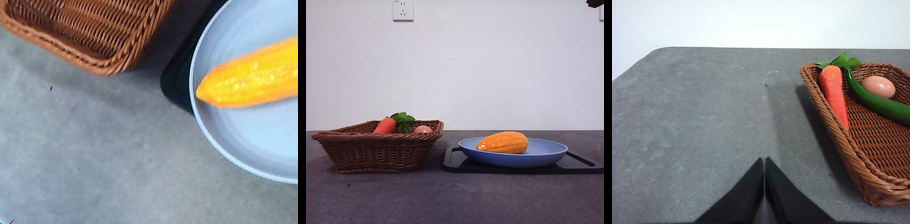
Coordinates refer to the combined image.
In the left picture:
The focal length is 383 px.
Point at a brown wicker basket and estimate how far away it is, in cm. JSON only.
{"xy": [96, 6], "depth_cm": 44.6}
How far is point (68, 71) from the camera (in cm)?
44.8
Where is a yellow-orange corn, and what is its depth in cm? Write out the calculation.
Location: (287, 65)
Opposite edges: (279, 43), (292, 97)
Size in pixels = sqrt((292 - 279)**2 + (97 - 43)**2) = 56 px
True size ~ 4.4 cm
Distance from the camera = focal length * true size / size in pixels = 383 * 4.4 / 56 = 30.1 cm
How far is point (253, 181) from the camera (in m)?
0.335
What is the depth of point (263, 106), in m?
0.341
